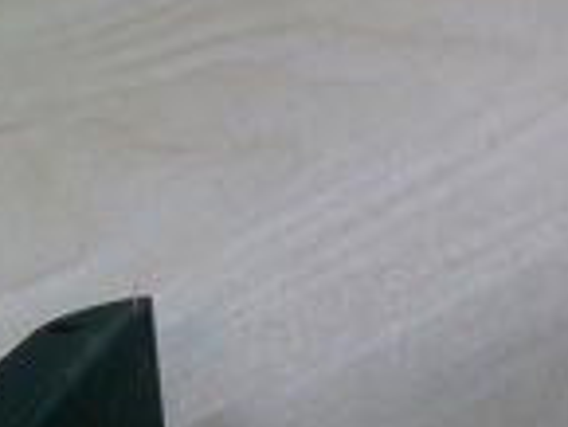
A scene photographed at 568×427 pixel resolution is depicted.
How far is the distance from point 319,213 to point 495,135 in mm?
29

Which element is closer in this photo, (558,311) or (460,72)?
(558,311)

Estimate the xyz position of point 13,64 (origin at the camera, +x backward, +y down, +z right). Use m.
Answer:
(-0.149, -0.023, -0.042)

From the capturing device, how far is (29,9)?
0.513 feet

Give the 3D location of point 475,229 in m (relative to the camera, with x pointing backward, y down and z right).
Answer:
(-0.118, 0.002, 0.027)

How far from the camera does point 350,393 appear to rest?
10.8 centimetres

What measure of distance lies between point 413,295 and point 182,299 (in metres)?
0.032

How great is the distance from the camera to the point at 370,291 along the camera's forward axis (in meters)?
0.116

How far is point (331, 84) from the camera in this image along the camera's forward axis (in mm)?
137

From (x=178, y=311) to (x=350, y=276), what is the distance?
0.94 inches

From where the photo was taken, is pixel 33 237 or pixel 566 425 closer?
pixel 566 425

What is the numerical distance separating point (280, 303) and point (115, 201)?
31mm

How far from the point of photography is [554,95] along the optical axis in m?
0.130

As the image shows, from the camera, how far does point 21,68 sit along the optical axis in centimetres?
14.9

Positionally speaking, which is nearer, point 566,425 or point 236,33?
point 566,425

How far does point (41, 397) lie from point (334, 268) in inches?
2.06

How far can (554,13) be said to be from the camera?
139mm

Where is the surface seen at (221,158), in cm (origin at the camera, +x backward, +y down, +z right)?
(-13.2, -0.8, -0.9)

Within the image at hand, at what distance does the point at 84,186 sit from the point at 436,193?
52 mm

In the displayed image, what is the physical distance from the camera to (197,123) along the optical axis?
0.137 metres

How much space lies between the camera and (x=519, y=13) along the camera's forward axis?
0.140m
